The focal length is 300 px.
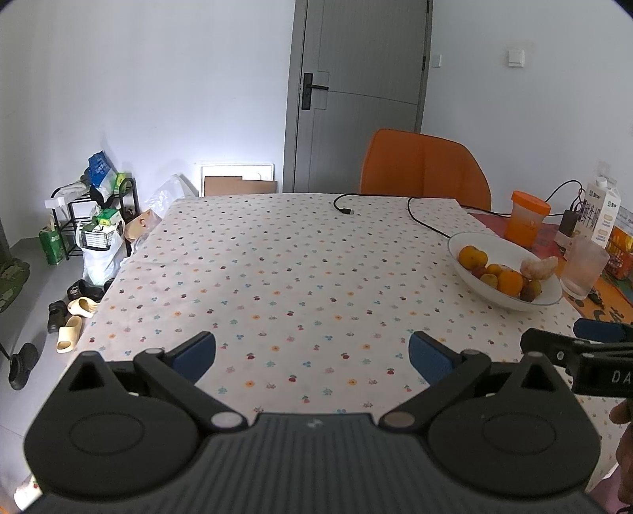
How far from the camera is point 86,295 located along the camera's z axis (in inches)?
49.81

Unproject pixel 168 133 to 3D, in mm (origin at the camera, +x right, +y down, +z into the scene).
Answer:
(-898, -803, 1522)

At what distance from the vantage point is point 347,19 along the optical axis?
1.30 m

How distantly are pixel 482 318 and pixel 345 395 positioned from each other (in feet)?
0.70

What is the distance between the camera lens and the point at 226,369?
0.24 meters

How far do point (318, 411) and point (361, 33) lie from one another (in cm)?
191.4

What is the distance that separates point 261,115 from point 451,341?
5.506ft

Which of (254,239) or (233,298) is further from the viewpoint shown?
(254,239)

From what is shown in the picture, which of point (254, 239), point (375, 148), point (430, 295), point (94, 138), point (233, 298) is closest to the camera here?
point (233, 298)

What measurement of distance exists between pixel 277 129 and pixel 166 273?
1524 millimetres

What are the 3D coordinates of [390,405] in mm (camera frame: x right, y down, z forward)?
(63, 118, 221)

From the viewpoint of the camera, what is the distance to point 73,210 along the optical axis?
155.8cm

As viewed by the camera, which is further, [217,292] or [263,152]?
[263,152]

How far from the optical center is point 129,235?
58.06 inches

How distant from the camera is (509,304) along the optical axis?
1.033 feet

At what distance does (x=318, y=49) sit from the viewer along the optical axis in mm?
1394

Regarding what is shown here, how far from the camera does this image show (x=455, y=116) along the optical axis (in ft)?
4.44
